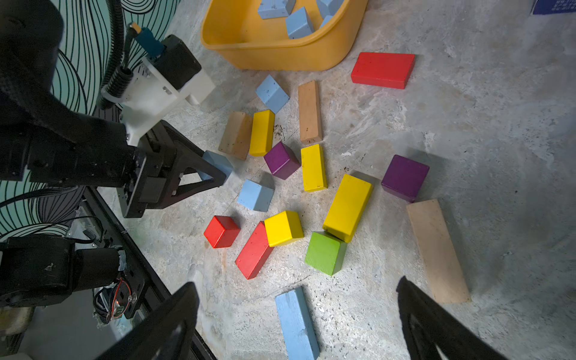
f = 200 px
Query: Starting at the red wooden block at [381, 69] in the picture, which direction, left or right, leads horizontally to the blue cube at [271, 93]?
Result: Left.
Query: Which direction, right or left, must x grow across the image so that the blue cube at [271, 93] gets a smaller x than the red wooden block at [381, 69]?
Result: Right.
